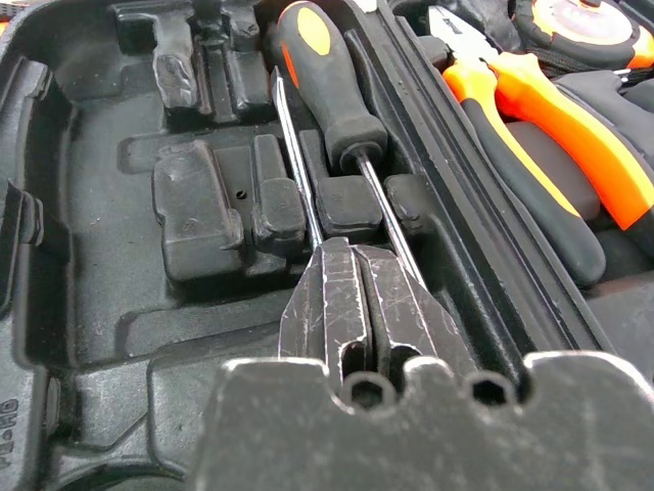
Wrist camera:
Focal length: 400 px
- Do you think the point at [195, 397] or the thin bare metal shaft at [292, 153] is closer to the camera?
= point at [195, 397]
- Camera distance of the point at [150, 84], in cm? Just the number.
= 16.7
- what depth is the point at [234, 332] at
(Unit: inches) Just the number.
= 4.0
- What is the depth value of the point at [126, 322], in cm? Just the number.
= 11.4
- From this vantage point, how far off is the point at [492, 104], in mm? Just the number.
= 148
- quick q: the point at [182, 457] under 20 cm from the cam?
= yes
